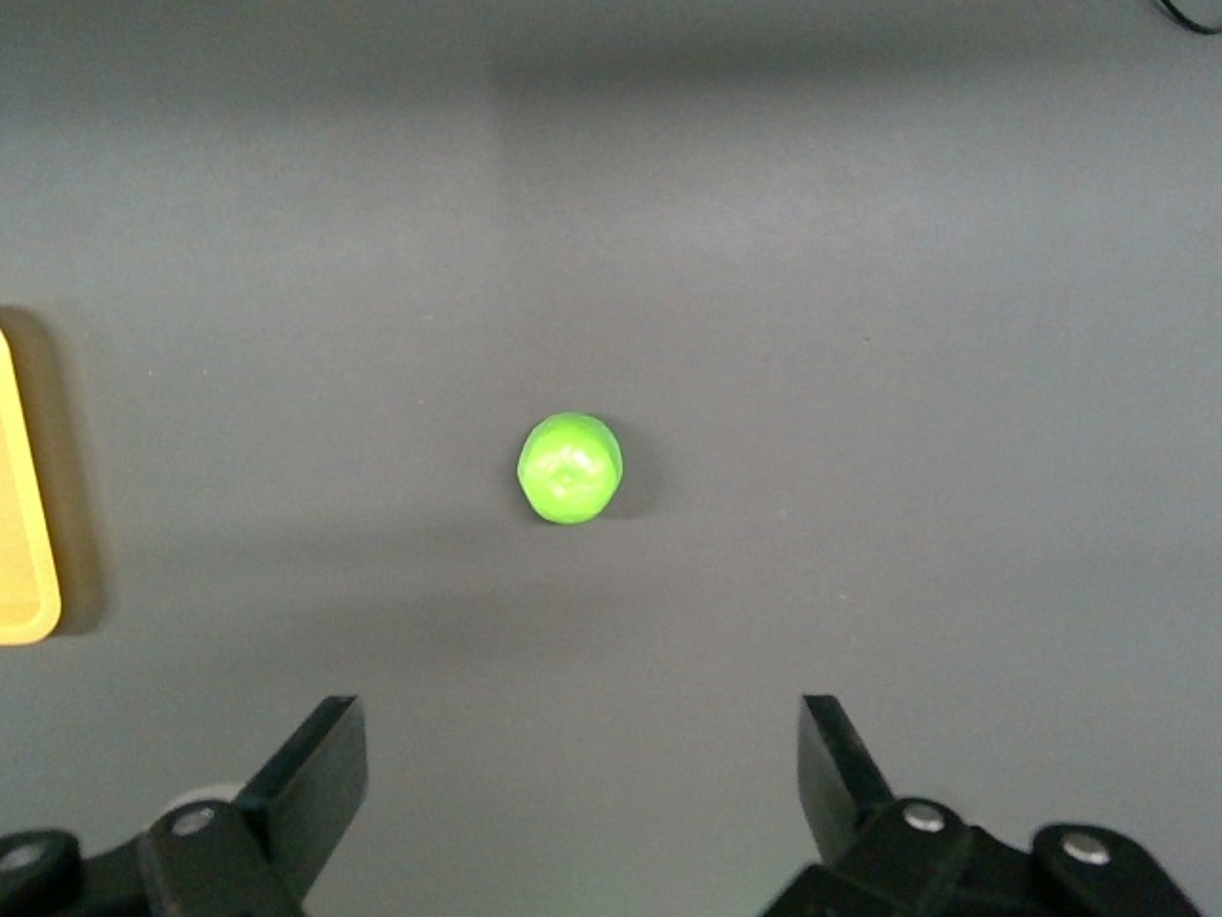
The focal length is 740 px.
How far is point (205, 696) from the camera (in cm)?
61.0
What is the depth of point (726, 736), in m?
0.62
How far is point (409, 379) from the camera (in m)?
0.56
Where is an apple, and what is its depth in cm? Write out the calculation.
Location: (569, 470)
Edges: (569, 413), (569, 524)
Apparent span = 524 − 413 = 111 px
Real span ≈ 7.8 cm
Distance from the camera = focal length × real span / apparent span = 740 × 7.8 / 111 = 52.0 cm
